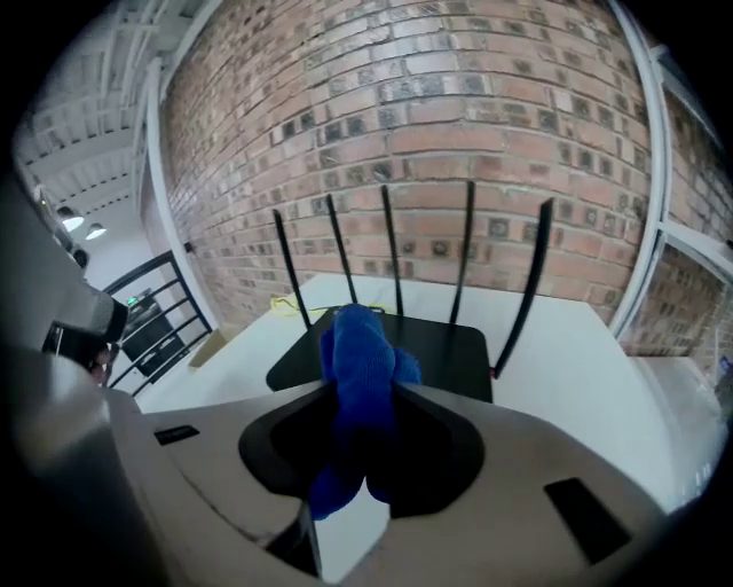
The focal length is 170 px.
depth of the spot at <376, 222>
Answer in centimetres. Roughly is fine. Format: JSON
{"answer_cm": 43}
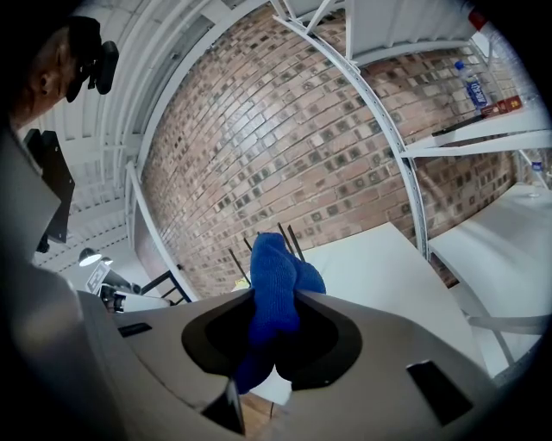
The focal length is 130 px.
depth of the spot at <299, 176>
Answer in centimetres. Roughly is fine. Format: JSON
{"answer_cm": 58}
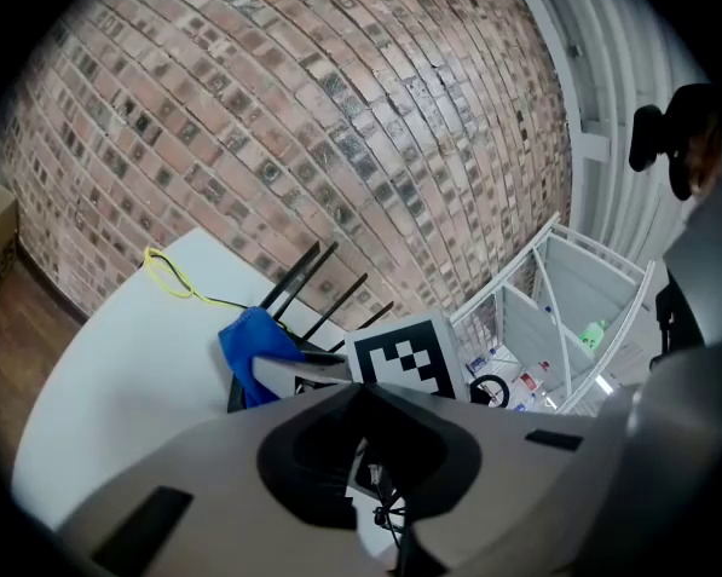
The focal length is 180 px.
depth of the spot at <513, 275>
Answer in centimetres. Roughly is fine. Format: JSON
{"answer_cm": 92}
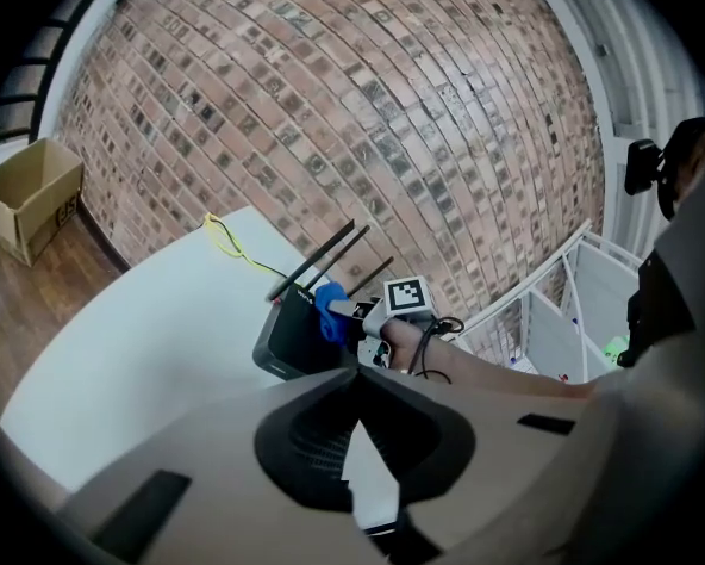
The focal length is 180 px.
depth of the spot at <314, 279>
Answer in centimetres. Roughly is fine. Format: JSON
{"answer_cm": 39}
